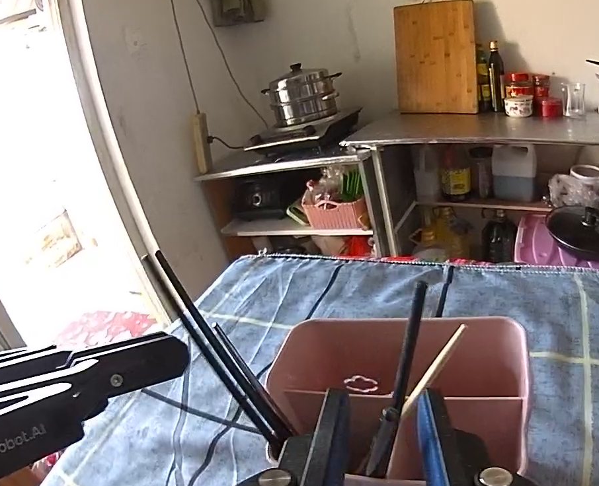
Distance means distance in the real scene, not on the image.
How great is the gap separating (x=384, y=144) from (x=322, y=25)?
2.438 feet

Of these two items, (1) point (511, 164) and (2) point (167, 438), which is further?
(1) point (511, 164)

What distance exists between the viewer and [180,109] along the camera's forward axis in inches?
58.55

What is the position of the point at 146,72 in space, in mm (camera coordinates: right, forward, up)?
(-587, 1345, 635)

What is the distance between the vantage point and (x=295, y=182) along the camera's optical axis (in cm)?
156.7

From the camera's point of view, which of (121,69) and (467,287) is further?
(121,69)

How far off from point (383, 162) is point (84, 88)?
1080mm

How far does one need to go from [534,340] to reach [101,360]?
387 mm

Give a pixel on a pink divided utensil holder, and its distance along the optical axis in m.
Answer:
[477, 348], 0.225 m

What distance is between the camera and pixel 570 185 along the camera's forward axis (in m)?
1.180

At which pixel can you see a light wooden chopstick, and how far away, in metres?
(437, 362), 0.192 metres

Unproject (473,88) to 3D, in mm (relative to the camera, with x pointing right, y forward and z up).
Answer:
(588, 1285, 574)

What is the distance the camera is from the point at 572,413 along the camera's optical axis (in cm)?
26.6

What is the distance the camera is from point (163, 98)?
1420mm

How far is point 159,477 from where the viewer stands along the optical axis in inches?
13.49

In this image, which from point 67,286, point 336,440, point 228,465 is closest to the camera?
point 336,440

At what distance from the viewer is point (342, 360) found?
0.879 ft

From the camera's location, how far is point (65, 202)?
3.550m

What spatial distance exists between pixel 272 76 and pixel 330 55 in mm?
296
